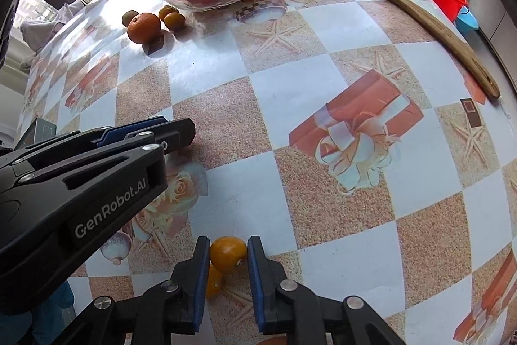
Q1. Is the measured width of the orange seen at (227,250) below 5 cm? (Y/N)
A1. Y

Q2. Camera directions only: what left/right, up/down and forward/back move takes the yellow-orange tomato seen at (215,278) to the orange seen at (227,250)? Report lengths in cm.
A2. right 0.7, up 2.1 and back 1.1

